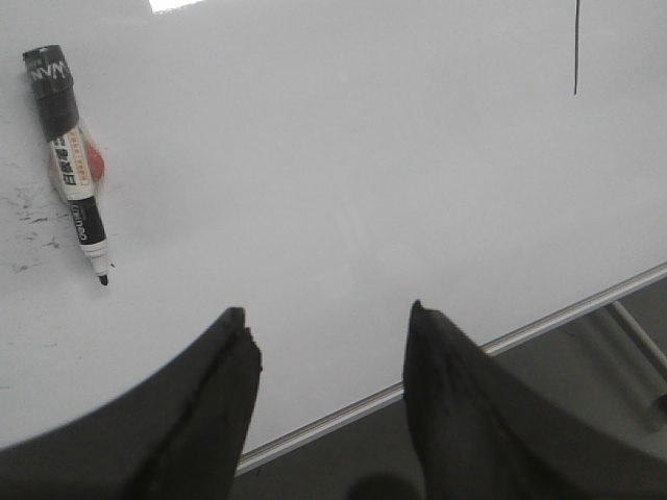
quick q: the whiteboard seen at (344, 177) under 69 cm from the cam? (Y/N)
Y

quick q: the black uncapped marker seen at (68, 160) under 20 cm from the cam? (Y/N)
N

quick q: the surface at (15, 221) under 70 cm from the cam? (Y/N)
Y

quick q: the edge strip seen at (542, 324) under 20 cm from the cam? (Y/N)
N

quick q: the surface at (375, 161) under 60 cm from the cam? (Y/N)
Y

